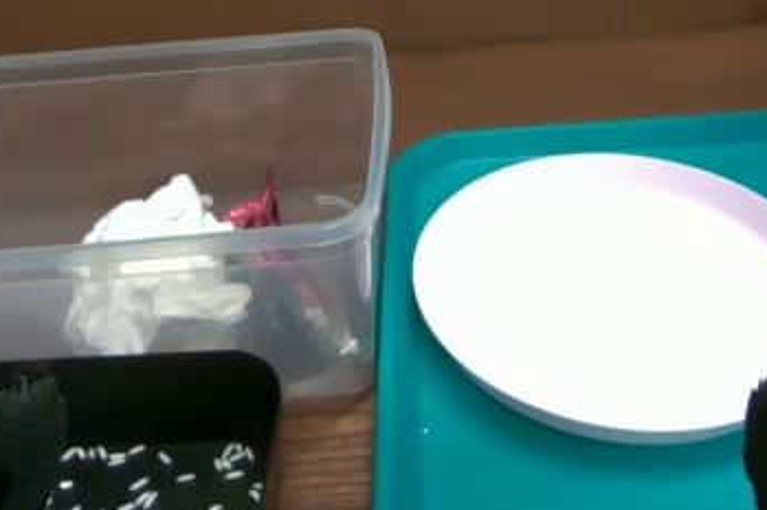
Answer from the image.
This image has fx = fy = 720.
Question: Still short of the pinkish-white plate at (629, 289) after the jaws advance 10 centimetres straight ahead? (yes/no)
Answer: Yes

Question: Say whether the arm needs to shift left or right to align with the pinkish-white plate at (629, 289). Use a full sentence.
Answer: To bring the tool in line with the pinkish-white plate at (629, 289), nudge it right.

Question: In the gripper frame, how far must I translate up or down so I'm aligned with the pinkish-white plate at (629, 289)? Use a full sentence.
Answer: In the tool frame, the vertical correction needed to align with the pinkish-white plate at (629, 289) is 13.6 centimetres down.

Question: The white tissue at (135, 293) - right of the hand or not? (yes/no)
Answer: No

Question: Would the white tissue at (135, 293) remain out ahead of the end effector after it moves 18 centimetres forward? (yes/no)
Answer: No

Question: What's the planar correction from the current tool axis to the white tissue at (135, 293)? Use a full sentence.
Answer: To center the white tissue at (135, 293) on the tool axis, the gripper moves 9.6 centimetres left and 8.5 centimetres down.

